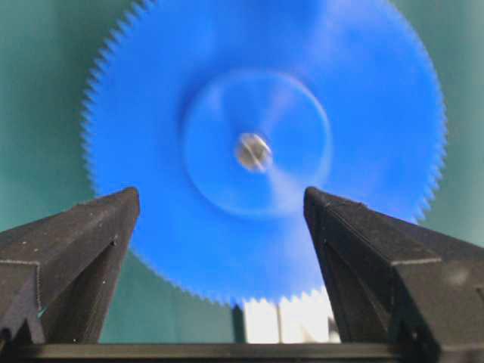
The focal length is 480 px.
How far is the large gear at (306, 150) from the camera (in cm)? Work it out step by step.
Physical span ≈ 15.0 cm
Edges: (86, 150), (443, 150)
Span in pixels = 443 - 86 = 357 px
Distance = focal length · physical span / span in pixels = 480 · 15.0 / 357 = 20.2 cm
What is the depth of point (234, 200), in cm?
19.9
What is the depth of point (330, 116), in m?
0.192
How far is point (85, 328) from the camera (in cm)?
12.5
